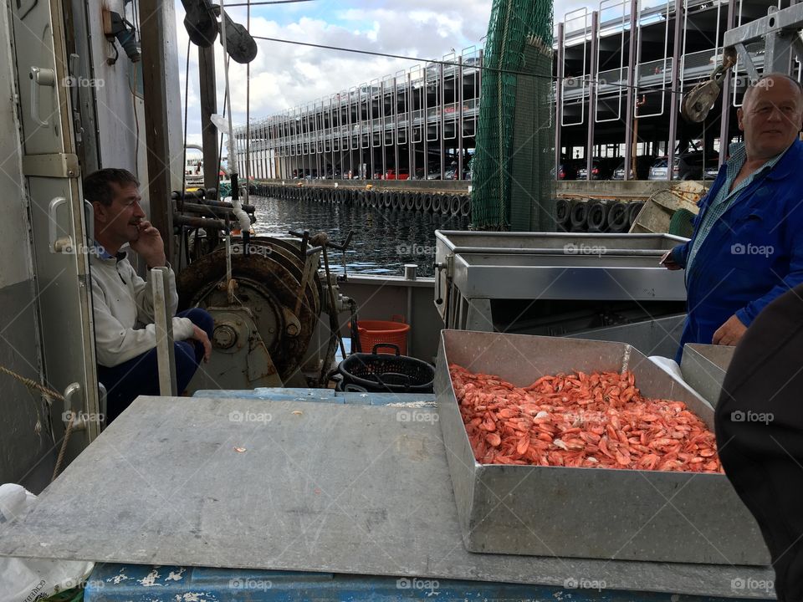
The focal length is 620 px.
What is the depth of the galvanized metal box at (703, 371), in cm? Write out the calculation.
Opposite edges: (733, 346), (713, 407)
Real span ≈ 22.6 cm
Span in pixels = √((733 - 713)² + (407 - 346)²) = 64 px
Distance from the camera = focal length · real span / span in pixels = 620 · 22.6 / 64 = 218.9 cm
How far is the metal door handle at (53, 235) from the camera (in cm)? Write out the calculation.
Opposite edges: (58, 196), (61, 253)
Real span ≈ 24.4 cm
Span in pixels = √((61 - 58)² + (253 - 196)²) = 57 px
Distance from the camera = focal length · real span / span in pixels = 620 · 24.4 / 57 = 265.4 cm
